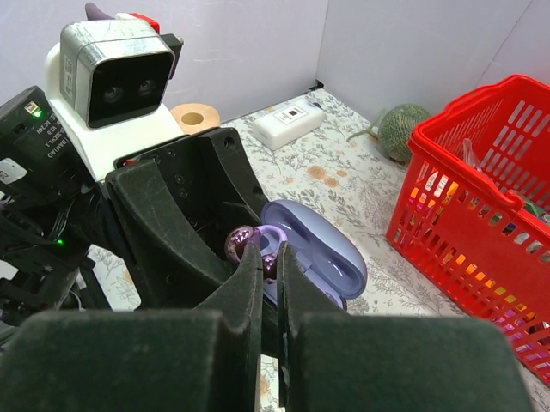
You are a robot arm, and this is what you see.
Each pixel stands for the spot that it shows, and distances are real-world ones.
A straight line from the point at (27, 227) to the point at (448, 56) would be 74.3 cm long.
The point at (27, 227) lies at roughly 23.7 cm from the camera.
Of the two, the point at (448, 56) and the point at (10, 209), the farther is the point at (448, 56).
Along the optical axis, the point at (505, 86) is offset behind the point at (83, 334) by 51.9 cm.
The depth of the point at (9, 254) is 25.7 cm.
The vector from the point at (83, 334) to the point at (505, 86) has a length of 69.0 cm.
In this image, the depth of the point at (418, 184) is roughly 48.3 cm.
